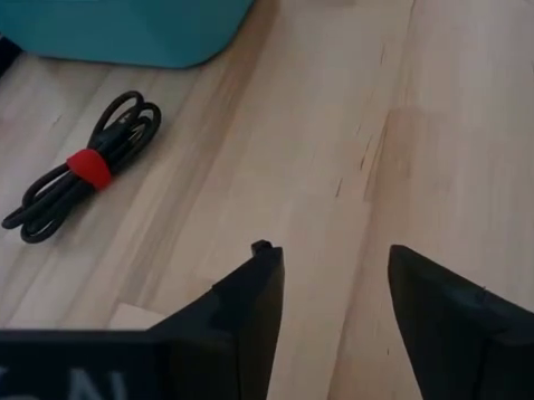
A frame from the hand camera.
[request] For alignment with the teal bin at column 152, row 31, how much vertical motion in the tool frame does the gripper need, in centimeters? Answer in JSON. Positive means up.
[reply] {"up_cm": 8.2}
